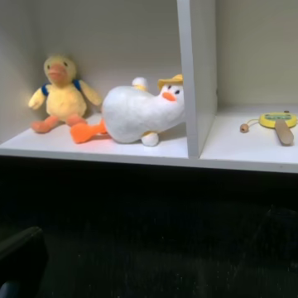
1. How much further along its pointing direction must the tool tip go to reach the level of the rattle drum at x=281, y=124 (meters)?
0.265 m
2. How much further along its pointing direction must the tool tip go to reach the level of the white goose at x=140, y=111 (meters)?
0.252 m
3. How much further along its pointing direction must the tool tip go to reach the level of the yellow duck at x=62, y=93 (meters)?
0.365 m
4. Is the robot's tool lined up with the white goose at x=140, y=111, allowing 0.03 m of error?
no
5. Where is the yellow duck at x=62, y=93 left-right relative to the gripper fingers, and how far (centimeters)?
left by 19.6 cm
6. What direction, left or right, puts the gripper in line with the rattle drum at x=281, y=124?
right
